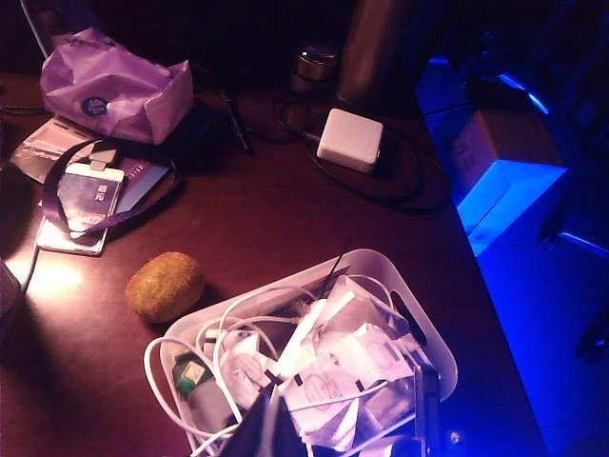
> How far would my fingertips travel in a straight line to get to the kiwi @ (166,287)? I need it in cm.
32.7 cm away.
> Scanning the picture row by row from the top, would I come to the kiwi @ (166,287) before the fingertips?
Yes.
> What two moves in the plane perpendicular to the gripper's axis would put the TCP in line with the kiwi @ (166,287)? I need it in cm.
Shift 12.7 cm left and 15.9 cm down.
